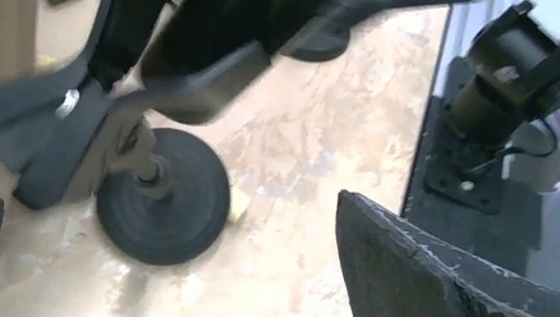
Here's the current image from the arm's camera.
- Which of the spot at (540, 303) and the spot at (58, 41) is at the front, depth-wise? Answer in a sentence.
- Pretty sure it's the spot at (540, 303).
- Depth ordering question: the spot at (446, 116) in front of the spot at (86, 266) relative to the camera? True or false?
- false
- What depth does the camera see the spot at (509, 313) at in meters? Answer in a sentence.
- Its depth is about 0.080 m.
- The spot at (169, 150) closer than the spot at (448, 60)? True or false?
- true
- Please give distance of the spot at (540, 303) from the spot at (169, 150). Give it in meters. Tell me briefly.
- Around 0.387 m.
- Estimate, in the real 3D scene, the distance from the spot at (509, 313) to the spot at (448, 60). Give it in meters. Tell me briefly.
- 0.622 m
